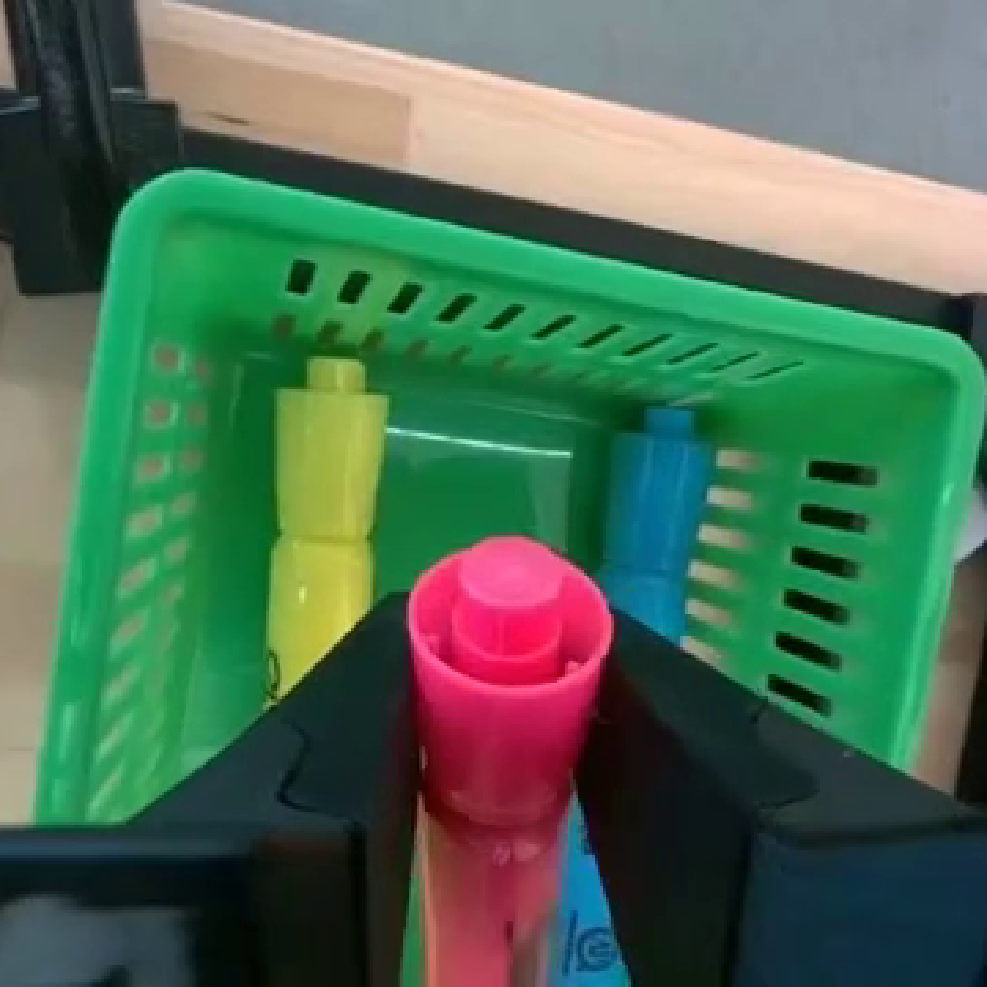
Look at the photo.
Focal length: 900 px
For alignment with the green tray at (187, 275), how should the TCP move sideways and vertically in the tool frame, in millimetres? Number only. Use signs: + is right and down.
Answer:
[-41, -41]
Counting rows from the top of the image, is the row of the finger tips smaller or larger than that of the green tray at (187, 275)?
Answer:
larger
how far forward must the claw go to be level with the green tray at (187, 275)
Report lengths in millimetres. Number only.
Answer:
22
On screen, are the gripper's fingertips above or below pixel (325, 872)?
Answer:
above
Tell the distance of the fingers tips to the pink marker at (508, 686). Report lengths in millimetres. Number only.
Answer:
25
